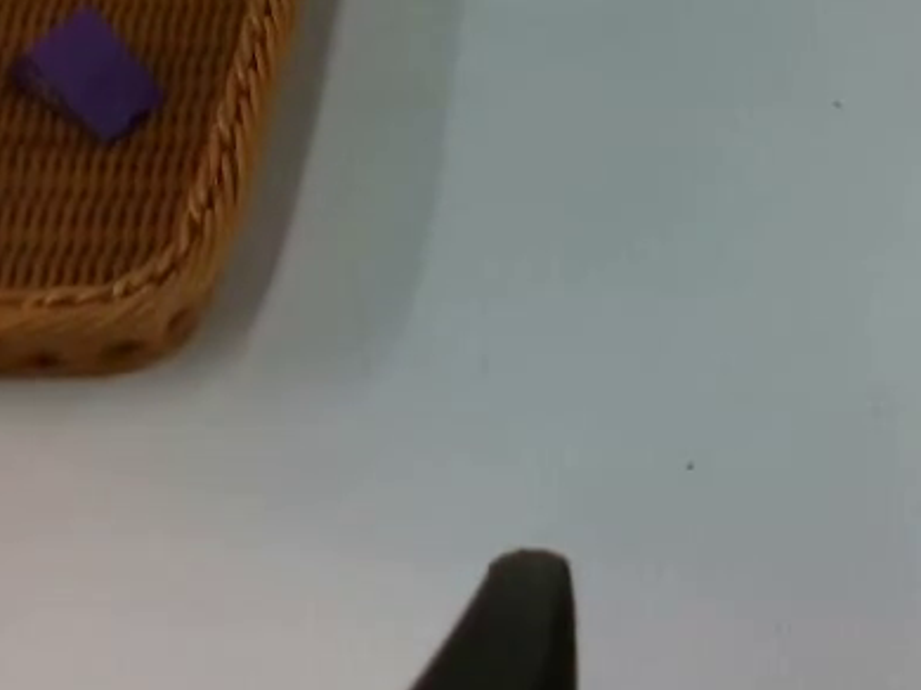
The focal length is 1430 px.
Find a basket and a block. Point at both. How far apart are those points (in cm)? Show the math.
Basket: at (275, 55), depth ≈ 49.9 cm
Block: at (88, 76), depth ≈ 51.6 cm
Offset across the image ≈ 7.0 cm
Depth offset = 51.6 - 49.9 = 1.7 cm
Straight-line distance = sqrt(offset across the image^2 + depth offset^2) = sqrt(7.0^2 + 1.7^2) = 7.2 cm
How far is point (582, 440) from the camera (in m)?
0.45
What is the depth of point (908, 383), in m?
0.46
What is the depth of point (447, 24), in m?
0.57
